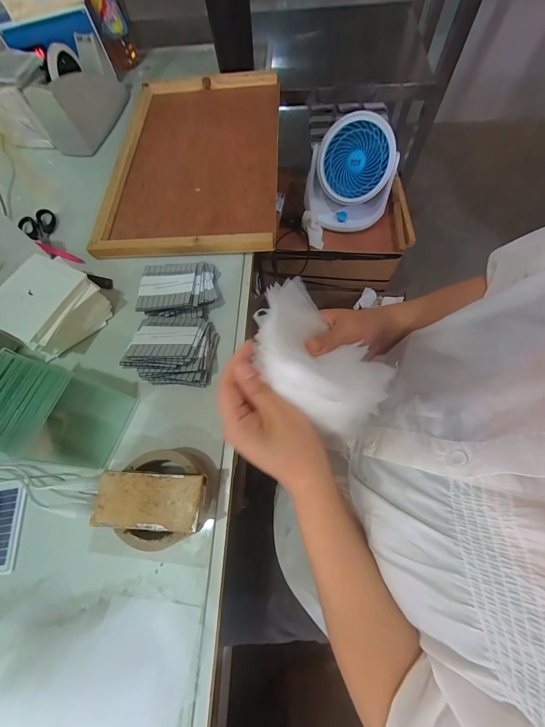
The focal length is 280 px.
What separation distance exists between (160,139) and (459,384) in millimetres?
681

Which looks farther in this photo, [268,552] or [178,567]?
[268,552]

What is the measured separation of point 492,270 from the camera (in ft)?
1.06

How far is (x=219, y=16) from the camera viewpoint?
54.2 cm

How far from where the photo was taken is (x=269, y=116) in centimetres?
55.1

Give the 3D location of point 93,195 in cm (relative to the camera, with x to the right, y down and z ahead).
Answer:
(-43.6, -41.1, 67.3)

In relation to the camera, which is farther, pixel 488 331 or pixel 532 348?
pixel 488 331

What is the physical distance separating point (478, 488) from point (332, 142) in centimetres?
80.1

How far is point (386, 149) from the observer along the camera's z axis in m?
0.68

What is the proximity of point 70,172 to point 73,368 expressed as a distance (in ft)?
1.75

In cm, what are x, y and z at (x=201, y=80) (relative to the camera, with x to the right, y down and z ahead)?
(-15.4, -61.3, 59.7)

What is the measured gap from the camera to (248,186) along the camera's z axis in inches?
19.47

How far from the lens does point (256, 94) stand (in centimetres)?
57.7

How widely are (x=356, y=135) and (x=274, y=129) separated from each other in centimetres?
26.2

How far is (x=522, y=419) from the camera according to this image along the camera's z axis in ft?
0.53

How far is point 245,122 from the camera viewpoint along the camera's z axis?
54.9cm

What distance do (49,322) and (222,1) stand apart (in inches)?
26.41

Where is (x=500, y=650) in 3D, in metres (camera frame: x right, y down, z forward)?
(0.117, 0.147, 0.142)

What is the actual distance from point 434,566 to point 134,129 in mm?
834

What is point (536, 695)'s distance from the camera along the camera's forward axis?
0.13m

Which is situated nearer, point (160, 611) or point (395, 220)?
point (160, 611)

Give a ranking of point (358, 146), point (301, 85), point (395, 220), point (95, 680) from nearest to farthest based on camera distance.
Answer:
1. point (95, 680)
2. point (358, 146)
3. point (395, 220)
4. point (301, 85)

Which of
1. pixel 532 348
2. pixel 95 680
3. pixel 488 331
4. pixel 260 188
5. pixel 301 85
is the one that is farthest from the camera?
pixel 301 85
